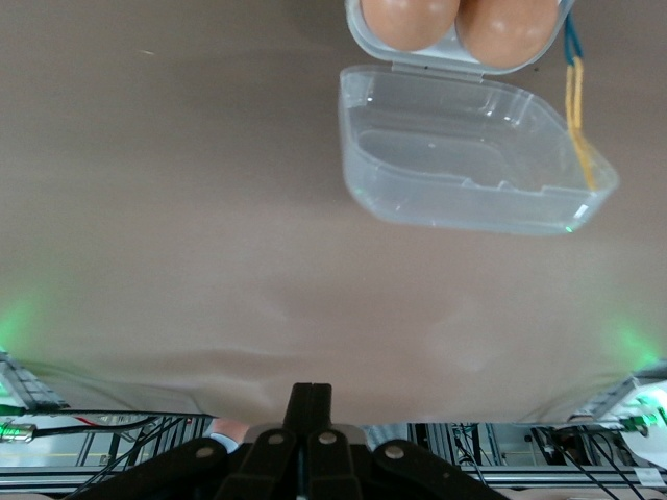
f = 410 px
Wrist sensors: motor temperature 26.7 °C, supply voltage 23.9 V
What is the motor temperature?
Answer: 26.7 °C
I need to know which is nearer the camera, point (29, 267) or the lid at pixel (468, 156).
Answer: Should be the lid at pixel (468, 156).
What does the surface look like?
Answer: It is a plain, brownish-beige surface with some slight wrinkles.
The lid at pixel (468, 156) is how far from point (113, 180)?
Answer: That's roughly 24.4 centimeters.
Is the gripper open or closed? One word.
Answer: Closed
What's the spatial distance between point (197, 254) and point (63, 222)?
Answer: Somewhere around 10.5 centimeters.
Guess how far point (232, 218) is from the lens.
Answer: Looks like 32.3 centimeters.
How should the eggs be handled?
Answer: Grip them gently and set them down softly, since their shells could crack.
